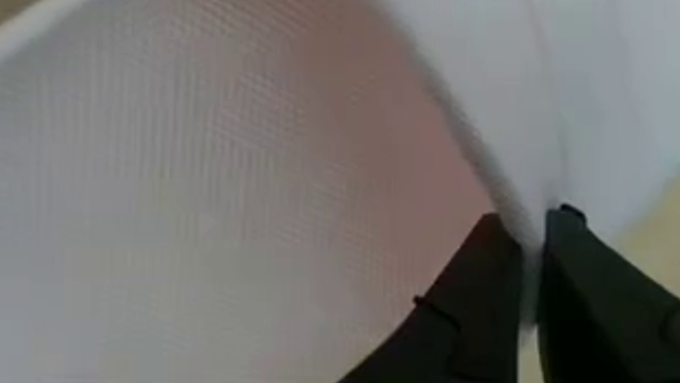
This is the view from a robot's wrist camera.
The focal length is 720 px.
Point <571, 104> or point <234, 304>: which one is nearer the camera? Answer in JSON.
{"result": "point <571, 104>"}

How far from the camera would you say point <612, 148> is (cm)? A rough figure will do. Answer in JSON.
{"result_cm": 12}

Could you figure out which of point <551, 159> and point <650, 45> is farther away? Answer in JSON.
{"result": "point <650, 45>"}

How far is point <476, 113> from where the picture was taken (cm)? A rough figure will do. Answer in JSON.
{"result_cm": 9}

Can you tell if point <560, 152> is more than 23 cm away from the camera? Answer in JSON.
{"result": false}

How far is point <551, 159> to point <476, 113> (cm)? A rough figure will do. Answer in JSON.
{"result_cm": 2}

